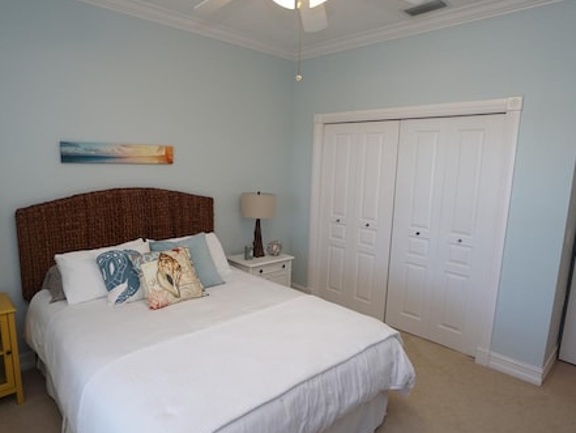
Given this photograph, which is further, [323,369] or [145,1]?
[145,1]

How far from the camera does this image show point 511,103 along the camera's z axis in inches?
105

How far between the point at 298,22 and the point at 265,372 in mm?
2815

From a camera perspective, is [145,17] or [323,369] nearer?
[323,369]

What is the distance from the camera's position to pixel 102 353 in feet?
5.74

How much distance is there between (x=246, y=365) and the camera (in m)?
1.67

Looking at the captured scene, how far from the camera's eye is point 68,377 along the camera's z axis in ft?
5.74

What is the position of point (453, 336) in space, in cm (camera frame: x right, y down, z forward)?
(141, 102, 315)

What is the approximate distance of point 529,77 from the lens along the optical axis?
2588 mm

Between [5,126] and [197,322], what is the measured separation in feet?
5.97

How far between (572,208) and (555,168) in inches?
14.3

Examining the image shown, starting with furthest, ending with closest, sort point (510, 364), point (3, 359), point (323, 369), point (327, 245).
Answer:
point (327, 245), point (510, 364), point (3, 359), point (323, 369)

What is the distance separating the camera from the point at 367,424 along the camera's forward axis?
2.08m

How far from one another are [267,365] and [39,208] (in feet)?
6.56

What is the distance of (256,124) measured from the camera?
3.88 m

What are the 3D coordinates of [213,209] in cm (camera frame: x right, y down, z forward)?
(-71, -6, 361)

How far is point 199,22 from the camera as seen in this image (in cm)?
321

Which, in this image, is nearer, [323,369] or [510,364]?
[323,369]

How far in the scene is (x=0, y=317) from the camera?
7.15 feet

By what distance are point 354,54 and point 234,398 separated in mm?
3178

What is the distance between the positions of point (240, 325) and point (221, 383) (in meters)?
0.56

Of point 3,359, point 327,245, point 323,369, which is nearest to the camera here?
point 323,369

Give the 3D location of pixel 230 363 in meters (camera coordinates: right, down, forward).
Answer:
(-0.26, 0.66, 1.69)
